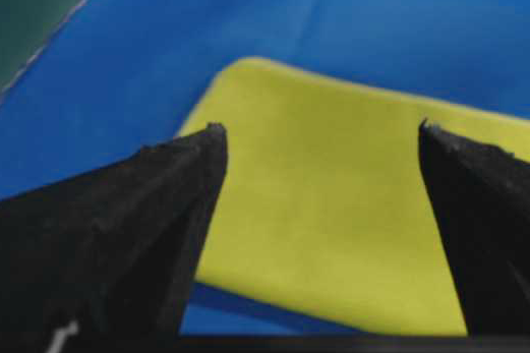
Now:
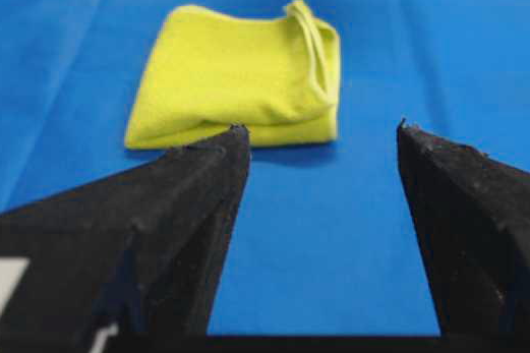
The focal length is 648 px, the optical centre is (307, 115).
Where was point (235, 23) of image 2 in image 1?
hidden
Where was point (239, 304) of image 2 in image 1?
out of view
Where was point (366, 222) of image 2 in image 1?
out of view
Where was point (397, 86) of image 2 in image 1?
out of view
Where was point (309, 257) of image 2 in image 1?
out of view
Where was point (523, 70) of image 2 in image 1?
out of view
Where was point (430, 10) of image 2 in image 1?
out of view
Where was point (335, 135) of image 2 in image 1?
out of view
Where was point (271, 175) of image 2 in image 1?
out of view
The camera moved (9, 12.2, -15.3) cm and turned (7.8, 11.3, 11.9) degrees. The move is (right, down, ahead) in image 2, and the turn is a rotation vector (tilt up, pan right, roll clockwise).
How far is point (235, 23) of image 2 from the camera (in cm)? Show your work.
Same point in image 1: hidden, so can't triangulate
Depth by eye ≈ 52.5 cm
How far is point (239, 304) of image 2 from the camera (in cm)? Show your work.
Same point in image 1: out of view, so can't triangulate
Depth by eye ≈ 35.0 cm
